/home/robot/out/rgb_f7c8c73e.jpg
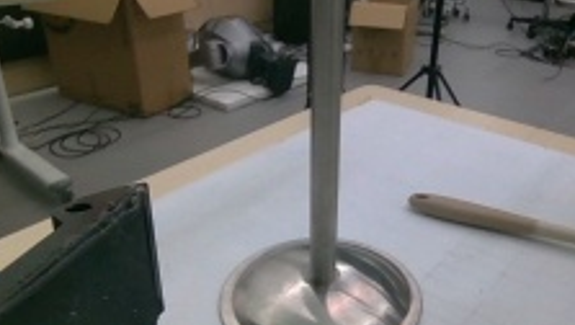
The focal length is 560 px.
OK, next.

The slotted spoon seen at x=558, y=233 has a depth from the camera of 0.5 metres.
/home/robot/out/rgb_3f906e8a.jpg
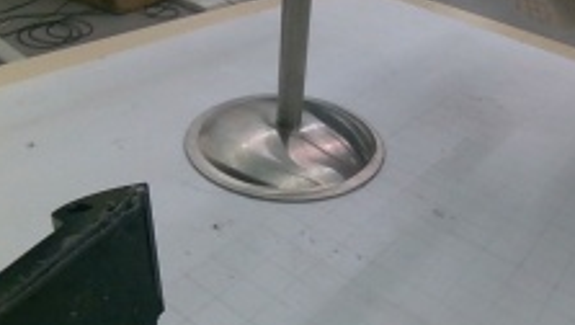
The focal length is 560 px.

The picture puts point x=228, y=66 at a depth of 0.5 metres.
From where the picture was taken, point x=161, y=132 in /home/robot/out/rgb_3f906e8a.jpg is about 0.4 metres away.
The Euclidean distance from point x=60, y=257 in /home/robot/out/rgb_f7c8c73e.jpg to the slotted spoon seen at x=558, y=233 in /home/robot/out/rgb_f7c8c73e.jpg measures 0.5 metres.
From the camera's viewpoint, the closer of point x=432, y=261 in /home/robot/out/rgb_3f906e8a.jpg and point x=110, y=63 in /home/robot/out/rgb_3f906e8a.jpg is point x=432, y=261 in /home/robot/out/rgb_3f906e8a.jpg.
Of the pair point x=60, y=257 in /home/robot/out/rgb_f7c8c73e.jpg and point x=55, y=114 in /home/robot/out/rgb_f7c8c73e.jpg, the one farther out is point x=55, y=114 in /home/robot/out/rgb_f7c8c73e.jpg.
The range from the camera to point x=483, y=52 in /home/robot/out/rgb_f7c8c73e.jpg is 3.4 metres.
